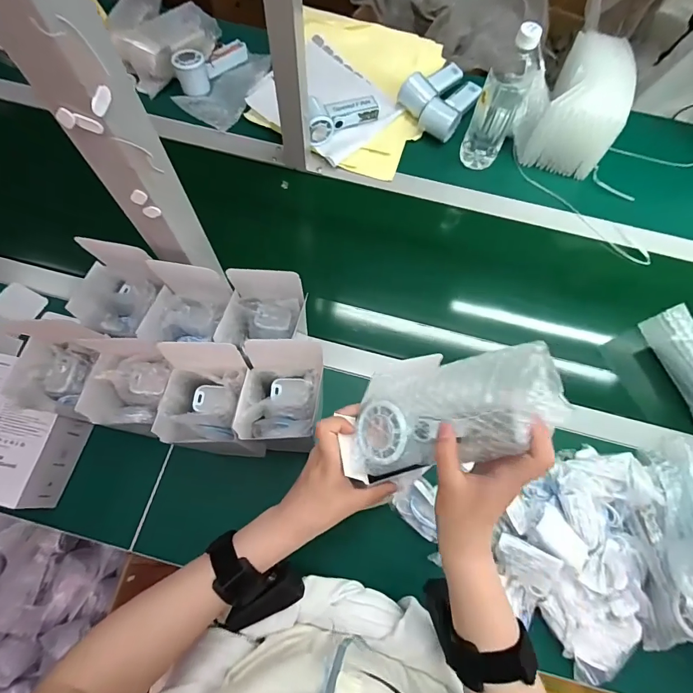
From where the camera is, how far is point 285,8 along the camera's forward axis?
474mm

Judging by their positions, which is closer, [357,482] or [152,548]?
[357,482]

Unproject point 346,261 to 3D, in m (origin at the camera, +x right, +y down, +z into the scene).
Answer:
(0.001, -0.234, 1.090)

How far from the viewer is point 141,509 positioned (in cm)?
52.0

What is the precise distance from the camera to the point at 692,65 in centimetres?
75.0

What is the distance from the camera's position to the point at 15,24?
0.638 ft

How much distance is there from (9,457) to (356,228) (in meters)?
0.855

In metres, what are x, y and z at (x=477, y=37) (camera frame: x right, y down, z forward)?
(0.406, -0.958, 1.236)

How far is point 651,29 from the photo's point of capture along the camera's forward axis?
4.584 ft

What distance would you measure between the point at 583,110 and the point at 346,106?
0.384m

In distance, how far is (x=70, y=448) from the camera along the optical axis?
0.516m

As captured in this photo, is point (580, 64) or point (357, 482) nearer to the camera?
point (357, 482)

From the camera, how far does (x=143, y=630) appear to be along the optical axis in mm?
309

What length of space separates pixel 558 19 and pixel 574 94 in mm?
1054

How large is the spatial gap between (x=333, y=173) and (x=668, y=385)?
2.128 feet

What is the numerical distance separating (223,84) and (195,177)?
0.184 metres

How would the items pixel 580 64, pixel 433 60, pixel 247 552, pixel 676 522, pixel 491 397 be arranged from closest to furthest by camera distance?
pixel 491 397, pixel 247 552, pixel 676 522, pixel 580 64, pixel 433 60

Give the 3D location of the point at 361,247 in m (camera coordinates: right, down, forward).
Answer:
(0.041, -0.272, 1.091)

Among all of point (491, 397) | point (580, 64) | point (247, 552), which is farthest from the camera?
point (580, 64)

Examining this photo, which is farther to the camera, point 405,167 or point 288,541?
point 405,167

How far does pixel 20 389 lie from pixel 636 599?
71.6 cm

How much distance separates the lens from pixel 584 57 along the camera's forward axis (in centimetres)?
66.4

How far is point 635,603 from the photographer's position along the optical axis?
0.474 metres
